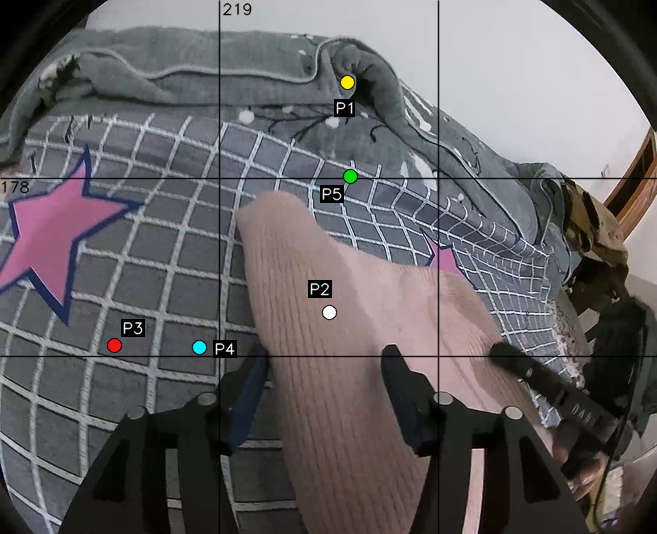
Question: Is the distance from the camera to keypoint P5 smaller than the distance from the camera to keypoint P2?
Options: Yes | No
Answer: No

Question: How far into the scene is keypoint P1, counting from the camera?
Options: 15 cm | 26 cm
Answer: 26 cm

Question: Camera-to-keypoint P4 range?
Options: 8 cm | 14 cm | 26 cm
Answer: 14 cm

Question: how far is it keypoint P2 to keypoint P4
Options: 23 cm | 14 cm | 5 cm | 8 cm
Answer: 8 cm

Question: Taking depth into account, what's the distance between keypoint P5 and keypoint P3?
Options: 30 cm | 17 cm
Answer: 30 cm

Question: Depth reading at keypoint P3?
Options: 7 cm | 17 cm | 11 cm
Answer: 11 cm

